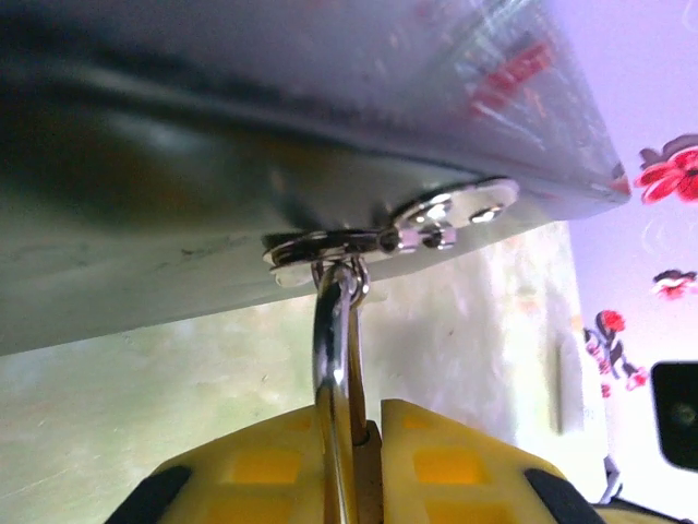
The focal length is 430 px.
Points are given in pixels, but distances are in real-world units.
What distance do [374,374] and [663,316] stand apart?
1.647 feet

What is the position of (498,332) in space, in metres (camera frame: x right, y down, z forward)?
(0.112, 0.053, 0.320)

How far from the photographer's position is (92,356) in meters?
0.11

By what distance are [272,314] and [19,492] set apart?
0.09m

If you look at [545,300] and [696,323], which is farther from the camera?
[696,323]

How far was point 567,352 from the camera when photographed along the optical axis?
422 mm

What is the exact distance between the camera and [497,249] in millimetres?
345

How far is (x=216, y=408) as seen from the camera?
0.452ft

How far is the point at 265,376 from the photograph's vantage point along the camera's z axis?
0.506 feet

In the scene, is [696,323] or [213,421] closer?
[213,421]

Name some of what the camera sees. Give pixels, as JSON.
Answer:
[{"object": "silver shackle", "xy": [333, 328]}]

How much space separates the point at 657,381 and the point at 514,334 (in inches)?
6.54

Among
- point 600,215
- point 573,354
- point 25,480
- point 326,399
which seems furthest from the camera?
point 600,215

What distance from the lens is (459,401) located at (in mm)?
260

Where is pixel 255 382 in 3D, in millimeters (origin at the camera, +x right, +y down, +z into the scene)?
(-33, 43, 151)

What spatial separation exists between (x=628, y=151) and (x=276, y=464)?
2.125ft

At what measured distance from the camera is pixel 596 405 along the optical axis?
0.42 meters

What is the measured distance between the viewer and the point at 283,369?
161mm
